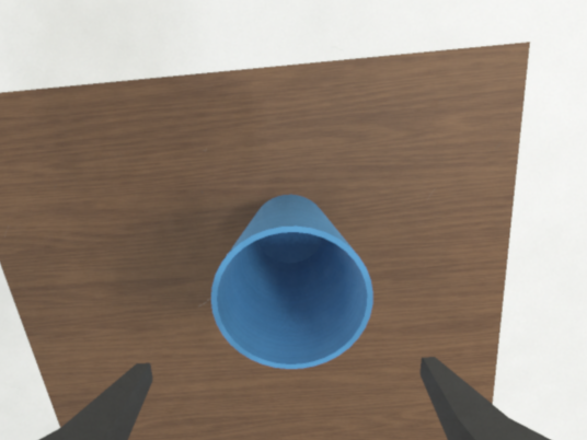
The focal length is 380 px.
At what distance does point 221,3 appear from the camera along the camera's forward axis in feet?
0.832

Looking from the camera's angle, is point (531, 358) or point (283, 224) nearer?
point (283, 224)

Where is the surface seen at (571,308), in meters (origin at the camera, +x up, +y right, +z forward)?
(-0.076, 0.241, 0.333)

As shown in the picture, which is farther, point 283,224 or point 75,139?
point 75,139

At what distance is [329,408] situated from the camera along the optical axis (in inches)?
14.28

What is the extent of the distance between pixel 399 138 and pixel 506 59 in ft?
0.290

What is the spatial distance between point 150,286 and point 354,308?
0.184 m

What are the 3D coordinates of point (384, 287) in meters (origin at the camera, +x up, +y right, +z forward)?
(-0.057, 0.077, 0.323)

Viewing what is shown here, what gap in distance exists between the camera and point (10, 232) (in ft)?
0.985

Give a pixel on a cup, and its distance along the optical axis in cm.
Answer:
[291, 288], 27.7 cm

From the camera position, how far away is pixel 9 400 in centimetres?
35.3

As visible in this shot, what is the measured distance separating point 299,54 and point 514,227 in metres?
0.215

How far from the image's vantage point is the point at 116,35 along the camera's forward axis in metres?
0.258

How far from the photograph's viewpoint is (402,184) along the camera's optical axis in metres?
0.295

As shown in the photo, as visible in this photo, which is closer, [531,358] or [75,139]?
[75,139]

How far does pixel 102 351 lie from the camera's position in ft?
1.107

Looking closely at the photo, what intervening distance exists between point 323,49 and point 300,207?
113 millimetres

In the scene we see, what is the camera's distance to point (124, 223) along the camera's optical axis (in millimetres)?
300
